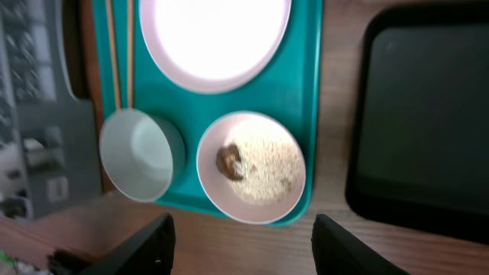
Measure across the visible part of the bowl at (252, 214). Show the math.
True span ≈ 12.0 cm
Edges: (197, 168), (305, 168)
Span in pixels = 305 - 197 = 108 px
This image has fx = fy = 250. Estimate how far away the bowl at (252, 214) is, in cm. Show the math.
Distance from the camera = focal length × true span / span in pixels = 250 × 12.0 / 108 = 27.8 cm
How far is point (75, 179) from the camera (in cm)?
37.6
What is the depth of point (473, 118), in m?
0.215
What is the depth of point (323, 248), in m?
0.082
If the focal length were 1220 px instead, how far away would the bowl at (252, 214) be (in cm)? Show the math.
Distance from the camera = focal length × true span / span in pixels = 1220 × 12.0 / 108 = 135.6 cm
